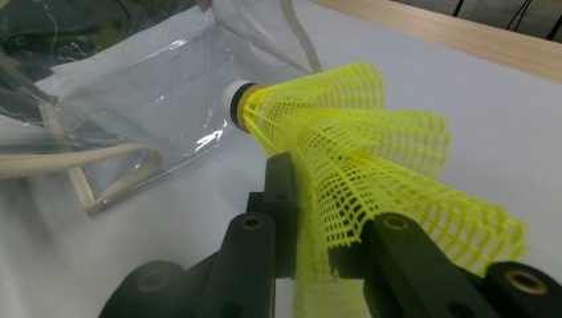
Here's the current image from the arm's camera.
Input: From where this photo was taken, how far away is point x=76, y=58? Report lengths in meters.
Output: Point x=76, y=58 sits about 0.394 m away.
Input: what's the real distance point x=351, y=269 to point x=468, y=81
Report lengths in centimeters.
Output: They're about 26.1 cm apart.
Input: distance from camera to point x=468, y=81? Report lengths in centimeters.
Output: That's 26.0 cm.
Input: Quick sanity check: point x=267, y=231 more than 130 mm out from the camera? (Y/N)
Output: N
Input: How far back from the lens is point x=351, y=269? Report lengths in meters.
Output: Approximately 0.073 m.
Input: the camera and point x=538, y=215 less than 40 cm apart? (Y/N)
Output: Y
